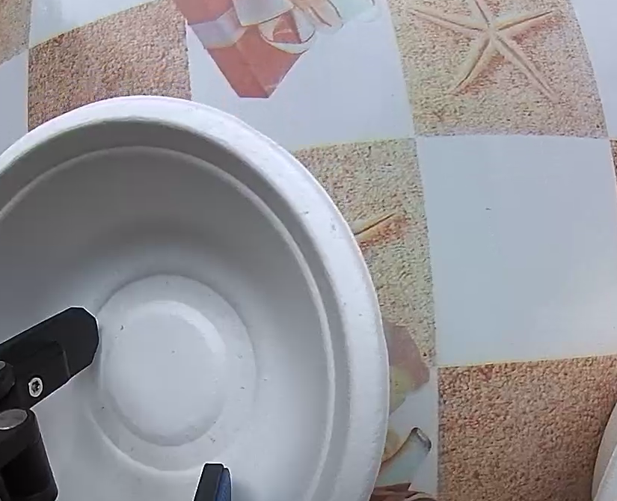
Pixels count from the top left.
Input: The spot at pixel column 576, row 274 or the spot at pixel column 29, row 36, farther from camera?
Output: The spot at pixel column 29, row 36.
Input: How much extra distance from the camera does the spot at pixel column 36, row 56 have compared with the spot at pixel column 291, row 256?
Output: About 1.4 inches.
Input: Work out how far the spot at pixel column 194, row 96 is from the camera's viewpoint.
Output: About 5.3 inches.
